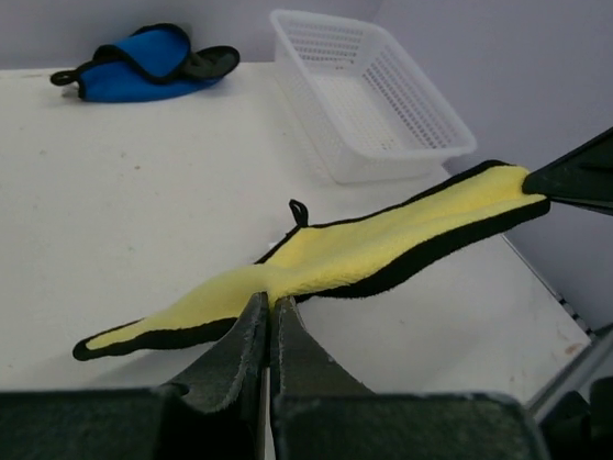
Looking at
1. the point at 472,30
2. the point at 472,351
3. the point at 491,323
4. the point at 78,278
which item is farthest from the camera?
the point at 472,30

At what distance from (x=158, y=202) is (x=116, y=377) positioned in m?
0.216

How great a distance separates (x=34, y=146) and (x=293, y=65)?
382mm

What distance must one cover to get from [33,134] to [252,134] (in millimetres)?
293

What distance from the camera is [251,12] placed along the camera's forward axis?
718 millimetres

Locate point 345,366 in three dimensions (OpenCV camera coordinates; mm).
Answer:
(44, 155, 487)

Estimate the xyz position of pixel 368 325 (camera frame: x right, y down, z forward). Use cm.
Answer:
(7.7, 11.8, 53.3)

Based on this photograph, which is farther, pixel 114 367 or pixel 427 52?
pixel 427 52

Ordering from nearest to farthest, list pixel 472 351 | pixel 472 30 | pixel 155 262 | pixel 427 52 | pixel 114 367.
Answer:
pixel 114 367 → pixel 155 262 → pixel 472 351 → pixel 472 30 → pixel 427 52

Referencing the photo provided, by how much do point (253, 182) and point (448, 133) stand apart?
36.2 centimetres

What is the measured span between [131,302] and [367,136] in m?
0.506

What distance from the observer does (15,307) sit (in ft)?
1.295

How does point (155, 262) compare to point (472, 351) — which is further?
point (472, 351)

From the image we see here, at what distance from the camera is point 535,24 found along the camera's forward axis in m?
0.677

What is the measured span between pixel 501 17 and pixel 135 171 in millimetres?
635

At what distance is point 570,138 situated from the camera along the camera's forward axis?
2.239 ft

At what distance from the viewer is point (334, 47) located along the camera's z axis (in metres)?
0.812

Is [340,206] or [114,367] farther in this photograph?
[340,206]

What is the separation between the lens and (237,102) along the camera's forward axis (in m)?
0.698

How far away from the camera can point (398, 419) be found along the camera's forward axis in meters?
0.033

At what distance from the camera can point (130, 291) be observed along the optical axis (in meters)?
0.445

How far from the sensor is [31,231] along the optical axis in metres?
0.443

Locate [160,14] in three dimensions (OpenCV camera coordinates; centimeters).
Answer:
(-21.9, -32.4, 63.5)
